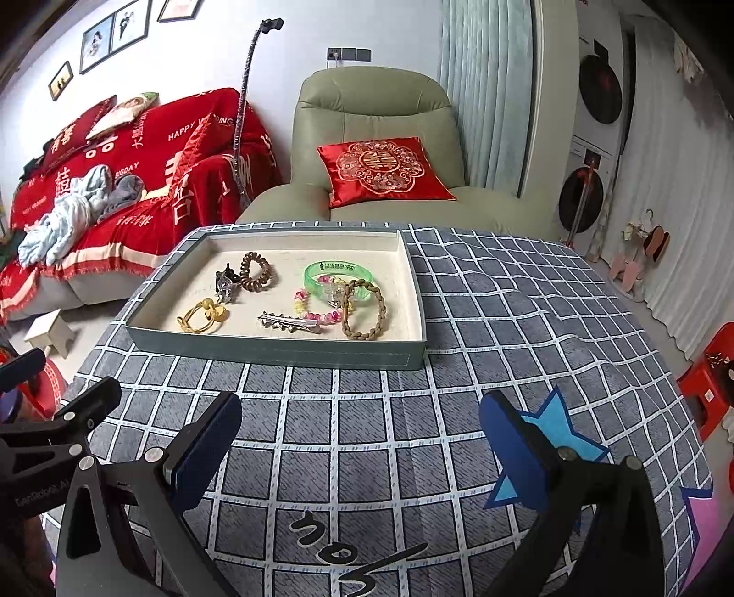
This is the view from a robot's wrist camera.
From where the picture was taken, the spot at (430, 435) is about 18.7 centimeters away.
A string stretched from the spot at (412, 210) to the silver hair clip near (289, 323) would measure 63.8 centimeters.
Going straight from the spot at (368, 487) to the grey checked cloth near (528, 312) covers 26.0 centimeters.
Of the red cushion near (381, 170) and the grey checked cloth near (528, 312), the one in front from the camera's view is the grey checked cloth.
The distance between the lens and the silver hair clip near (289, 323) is 26.0 centimeters.
